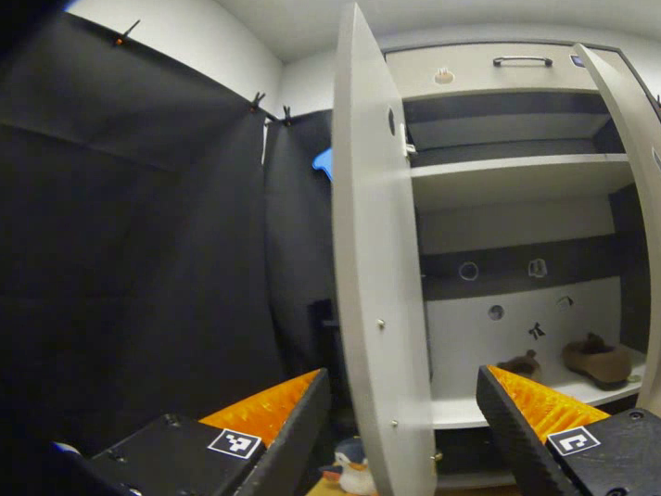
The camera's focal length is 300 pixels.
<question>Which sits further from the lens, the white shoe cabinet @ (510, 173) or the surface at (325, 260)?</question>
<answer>the surface at (325, 260)</answer>
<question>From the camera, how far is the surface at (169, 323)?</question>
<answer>628 millimeters</answer>
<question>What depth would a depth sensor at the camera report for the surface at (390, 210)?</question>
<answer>277 millimeters</answer>
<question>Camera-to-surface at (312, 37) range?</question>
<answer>1322 millimeters</answer>
